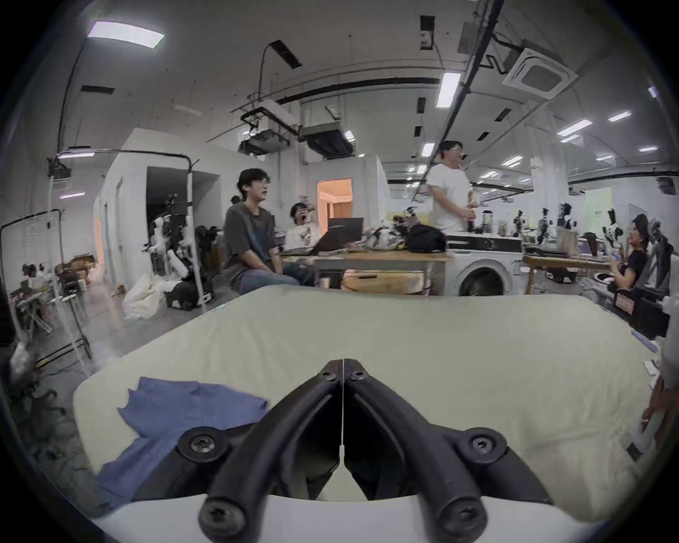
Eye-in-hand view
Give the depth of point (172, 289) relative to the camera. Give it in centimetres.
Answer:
Close to 195.0 centimetres.
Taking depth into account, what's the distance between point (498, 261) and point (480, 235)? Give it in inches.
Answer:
approx 8.2 inches
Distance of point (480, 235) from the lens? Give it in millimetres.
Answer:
1048 millimetres or so.
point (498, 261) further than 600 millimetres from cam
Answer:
yes
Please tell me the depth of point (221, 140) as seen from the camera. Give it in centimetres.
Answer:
Estimated at 444.9 centimetres.
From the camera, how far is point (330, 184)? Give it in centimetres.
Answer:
I'd estimate 610.8 centimetres.
